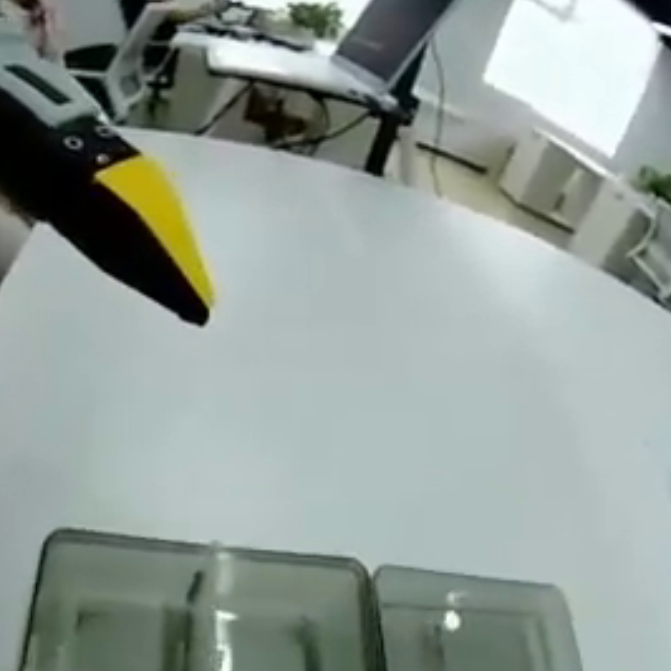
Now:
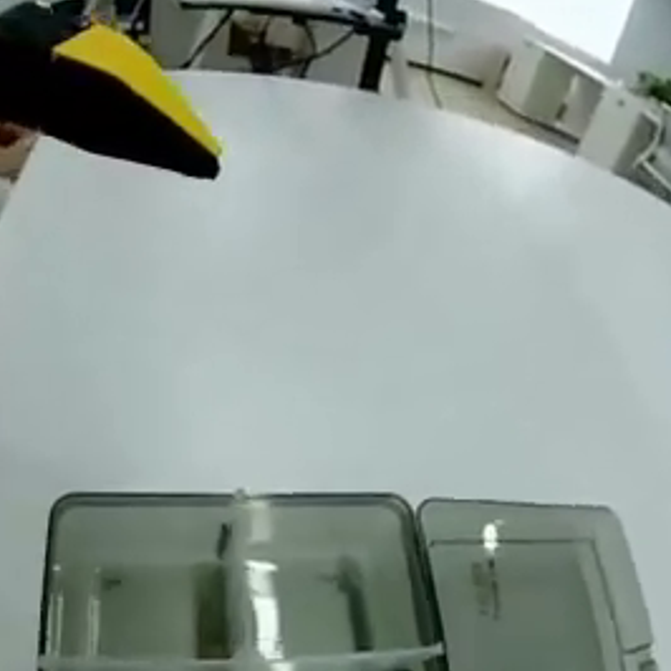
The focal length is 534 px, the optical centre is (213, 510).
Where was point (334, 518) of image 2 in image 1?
[296, 575]
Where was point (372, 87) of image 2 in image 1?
[377, 169]
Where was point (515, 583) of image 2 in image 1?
[461, 649]
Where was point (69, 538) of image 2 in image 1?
[55, 569]
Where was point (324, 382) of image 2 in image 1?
[299, 453]
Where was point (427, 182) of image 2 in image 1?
[418, 271]
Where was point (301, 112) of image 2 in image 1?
[307, 192]
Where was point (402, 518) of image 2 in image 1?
[359, 581]
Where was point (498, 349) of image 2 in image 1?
[466, 435]
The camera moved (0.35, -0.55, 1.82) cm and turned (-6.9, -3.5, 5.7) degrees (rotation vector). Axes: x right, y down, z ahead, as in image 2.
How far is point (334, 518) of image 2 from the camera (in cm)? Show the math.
Same point in image 1: (296, 575)
Lens distortion: small
Corrected for the turn = (296, 575) rotated by (6.9, 3.5, -5.7) degrees = (332, 501)
Disparity in y = 501 - 518 = -17 px
Pixels from centre = 501 - 510 = -9 px
Depth = (focal length * move down - pixels from centre * move ahead) / disparity = (534 * (-0.55) - (-9) * 1.82) / (-17) = (-293.7 - (-16.38)) / (-17) = -277.32 / (-17) = 16.3 cm
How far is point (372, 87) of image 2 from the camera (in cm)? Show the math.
Same point in image 1: (377, 169)
Lens distortion: too large to triangulate
Estimated depth: about 65.0 cm
